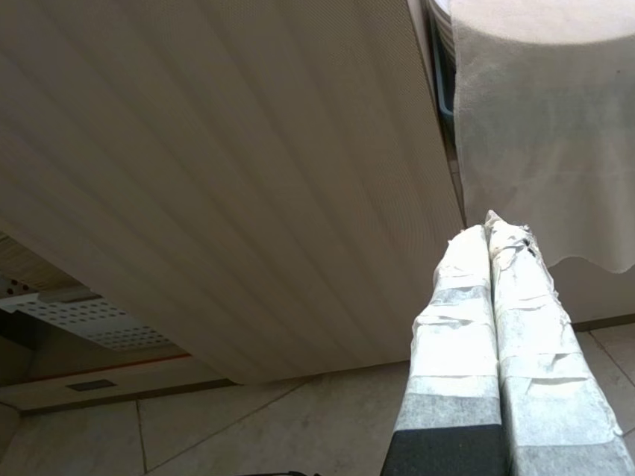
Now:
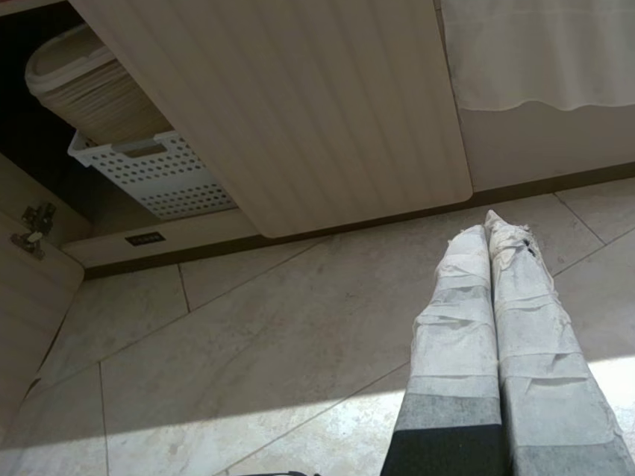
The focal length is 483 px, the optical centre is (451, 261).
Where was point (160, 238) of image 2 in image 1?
[110, 384]
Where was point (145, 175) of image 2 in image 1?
[88, 317]
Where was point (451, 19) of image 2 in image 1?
[473, 183]
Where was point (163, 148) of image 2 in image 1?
[99, 296]
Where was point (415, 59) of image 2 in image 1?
[423, 228]
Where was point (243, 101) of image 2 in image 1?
[194, 272]
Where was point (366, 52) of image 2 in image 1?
[355, 223]
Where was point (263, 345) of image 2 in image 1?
out of view
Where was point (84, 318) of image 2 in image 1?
[20, 472]
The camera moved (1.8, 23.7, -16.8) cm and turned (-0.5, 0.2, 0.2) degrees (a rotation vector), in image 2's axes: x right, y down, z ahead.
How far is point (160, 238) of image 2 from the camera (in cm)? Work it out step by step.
In image 1: (110, 384)
Lens distortion: too large to triangulate
Depth ≈ 93.3 cm
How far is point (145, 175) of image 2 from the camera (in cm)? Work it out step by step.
In image 1: (88, 317)
Lens distortion: small
With the camera's turn undone = (88, 317) rotated by (0.5, -0.2, -0.2) degrees = (86, 314)
Shift in y = 314 − 175 = 139 px
Pixels from centre = 314 − 261 = 53 px
Depth = (focal length × move down − pixels from centre × move ahead) / shift = (483 × 23.7 − 53 × (-16.8)) / 139 = (11447.1 − (-890.4)) / 139 = 12337.5 / 139 = 88.8 cm
